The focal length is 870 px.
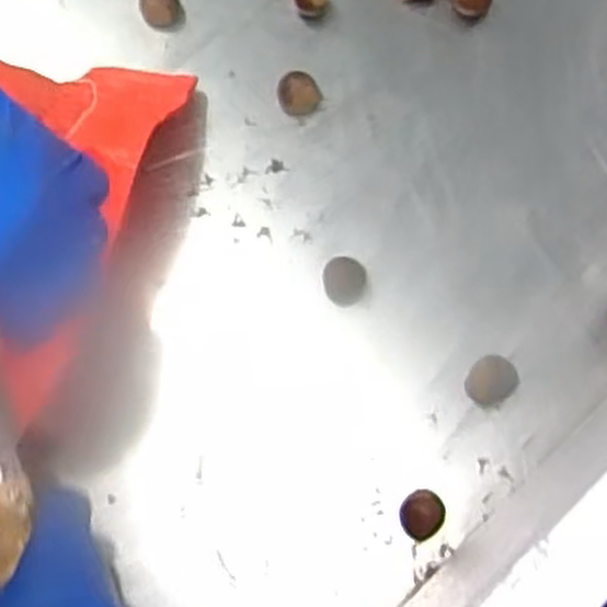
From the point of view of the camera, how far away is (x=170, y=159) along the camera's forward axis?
481 millimetres

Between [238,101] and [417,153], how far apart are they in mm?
107

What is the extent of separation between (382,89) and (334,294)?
0.129 m

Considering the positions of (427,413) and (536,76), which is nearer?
(427,413)

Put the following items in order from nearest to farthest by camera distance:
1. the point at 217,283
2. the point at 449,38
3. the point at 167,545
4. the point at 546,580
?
the point at 546,580 < the point at 167,545 < the point at 217,283 < the point at 449,38

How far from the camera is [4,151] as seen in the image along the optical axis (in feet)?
0.965

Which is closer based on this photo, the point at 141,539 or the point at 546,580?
the point at 546,580

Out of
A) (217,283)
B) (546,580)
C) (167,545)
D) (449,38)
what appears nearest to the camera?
(546,580)

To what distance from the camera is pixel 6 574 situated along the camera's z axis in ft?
1.117

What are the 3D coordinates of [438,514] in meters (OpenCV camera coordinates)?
(0.065, 0.101, 0.420)

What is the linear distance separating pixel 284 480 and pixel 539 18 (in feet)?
1.024

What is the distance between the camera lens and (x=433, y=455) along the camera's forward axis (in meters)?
0.435

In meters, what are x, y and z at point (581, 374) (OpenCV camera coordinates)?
(0.141, 0.036, 0.445)

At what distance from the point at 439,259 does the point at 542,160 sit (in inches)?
3.34

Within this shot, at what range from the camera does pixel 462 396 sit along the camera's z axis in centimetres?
44.4

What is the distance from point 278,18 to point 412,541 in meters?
0.304

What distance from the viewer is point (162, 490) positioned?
43.4 centimetres

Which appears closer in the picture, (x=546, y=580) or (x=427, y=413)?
(x=546, y=580)

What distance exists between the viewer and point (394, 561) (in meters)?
0.418

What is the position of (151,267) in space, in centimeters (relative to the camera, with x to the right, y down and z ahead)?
(-8.2, -1.9, 46.6)

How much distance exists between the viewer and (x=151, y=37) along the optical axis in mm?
507

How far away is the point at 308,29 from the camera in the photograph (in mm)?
510

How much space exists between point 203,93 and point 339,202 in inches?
4.05
